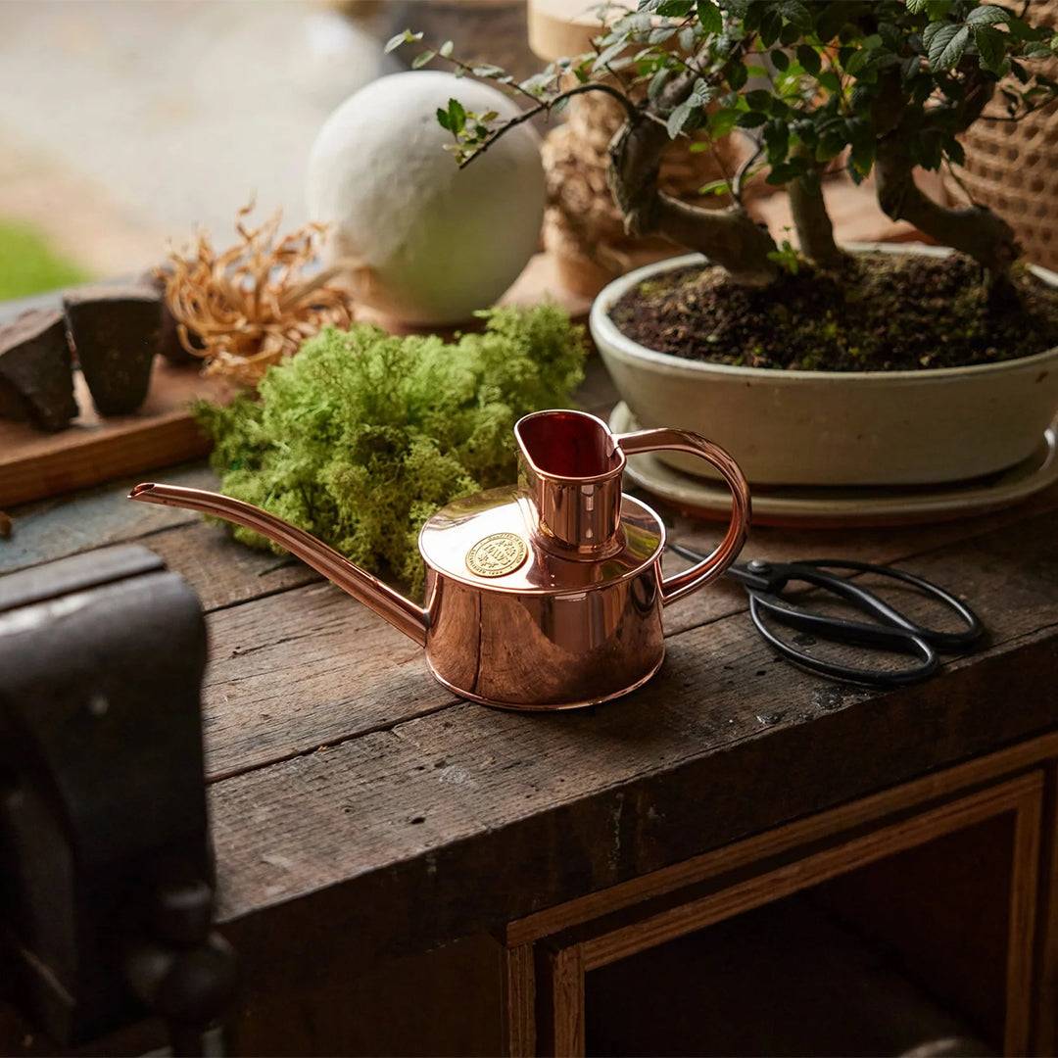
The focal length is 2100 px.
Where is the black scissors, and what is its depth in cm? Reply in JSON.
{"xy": [843, 629], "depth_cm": 94.3}
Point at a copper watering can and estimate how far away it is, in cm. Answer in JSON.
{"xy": [531, 568], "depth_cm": 89.0}
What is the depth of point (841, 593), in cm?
97.3
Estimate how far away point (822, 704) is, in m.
0.912
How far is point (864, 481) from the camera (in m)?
1.034
